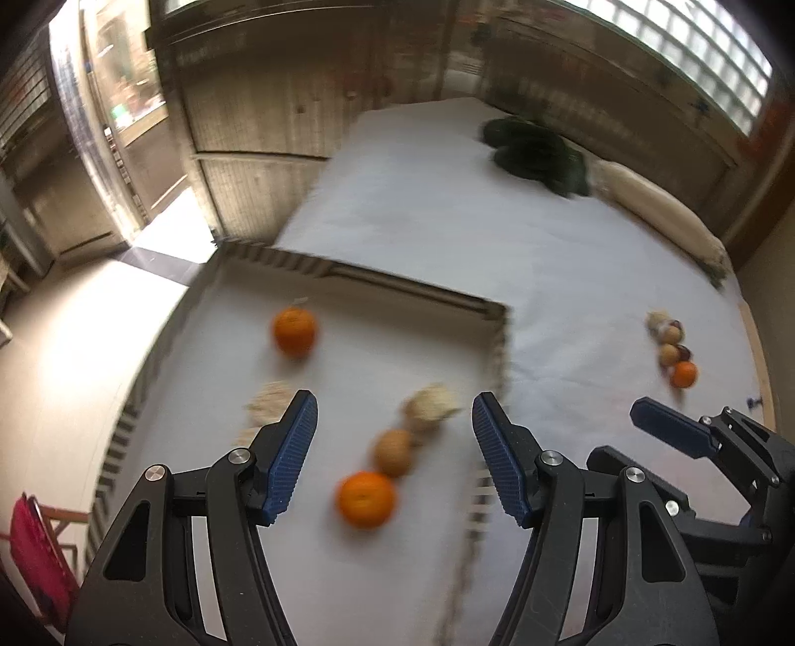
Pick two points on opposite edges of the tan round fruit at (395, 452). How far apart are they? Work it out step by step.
Physical size ≈ 2.3 cm
Edge pixels: (374, 443), (413, 461)
Apparent size = √((413 − 374)² + (461 − 443)²) = 43 px
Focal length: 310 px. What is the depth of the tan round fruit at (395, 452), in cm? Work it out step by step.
Distance = focal length × physical size / apparent size = 310 × 2.3 / 43 = 16.6 cm
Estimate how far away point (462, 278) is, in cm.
25.2
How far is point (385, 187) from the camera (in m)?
0.31
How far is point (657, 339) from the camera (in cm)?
24.1
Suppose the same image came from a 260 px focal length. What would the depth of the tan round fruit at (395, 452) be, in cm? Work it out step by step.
Distance = focal length × physical size / apparent size = 260 × 2.3 / 43 = 13.9 cm
